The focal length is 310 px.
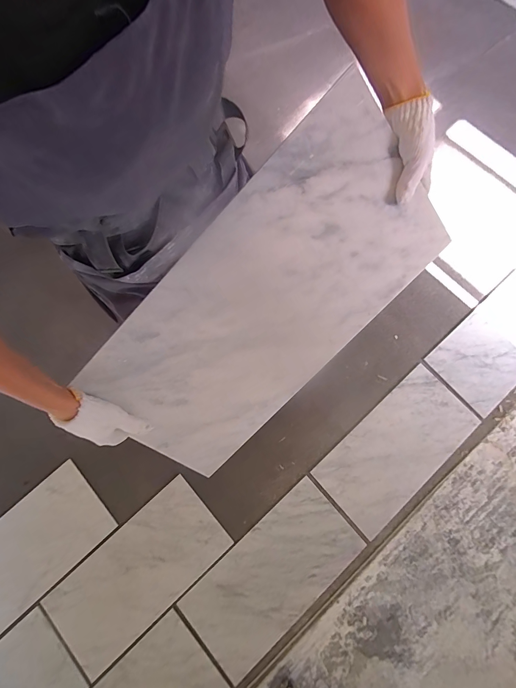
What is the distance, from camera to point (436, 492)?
1145 millimetres

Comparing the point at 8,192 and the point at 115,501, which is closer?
the point at 8,192

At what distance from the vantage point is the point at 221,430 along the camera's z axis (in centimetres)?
56.8

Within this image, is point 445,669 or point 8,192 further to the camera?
point 445,669

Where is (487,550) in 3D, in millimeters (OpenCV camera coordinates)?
(813, 732, 1109)

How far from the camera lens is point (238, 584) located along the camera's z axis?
42.14 inches

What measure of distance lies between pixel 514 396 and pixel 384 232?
1.133 meters

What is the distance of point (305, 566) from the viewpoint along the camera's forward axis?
3.488 ft

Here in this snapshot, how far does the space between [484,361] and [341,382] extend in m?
0.556

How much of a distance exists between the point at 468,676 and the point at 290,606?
61.8 centimetres

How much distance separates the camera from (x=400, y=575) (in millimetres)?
1101

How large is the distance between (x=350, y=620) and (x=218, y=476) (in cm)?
65.4

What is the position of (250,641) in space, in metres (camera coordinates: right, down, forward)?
(-0.025, 0.986, 1.039)

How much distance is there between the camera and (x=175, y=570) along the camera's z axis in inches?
43.60

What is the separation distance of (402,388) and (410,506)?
422mm

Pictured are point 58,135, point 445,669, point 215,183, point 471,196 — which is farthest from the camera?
point 471,196

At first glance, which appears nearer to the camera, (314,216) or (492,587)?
(314,216)

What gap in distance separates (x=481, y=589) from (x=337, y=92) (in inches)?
59.61

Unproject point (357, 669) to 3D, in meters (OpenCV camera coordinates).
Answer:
(0.329, 1.081, 1.040)

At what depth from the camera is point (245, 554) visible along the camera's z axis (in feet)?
3.597

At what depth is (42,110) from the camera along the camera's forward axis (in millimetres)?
169

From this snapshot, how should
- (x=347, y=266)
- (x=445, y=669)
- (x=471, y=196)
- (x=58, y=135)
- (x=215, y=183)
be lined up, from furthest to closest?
1. (x=471, y=196)
2. (x=445, y=669)
3. (x=347, y=266)
4. (x=215, y=183)
5. (x=58, y=135)

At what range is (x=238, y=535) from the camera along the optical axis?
1.123m
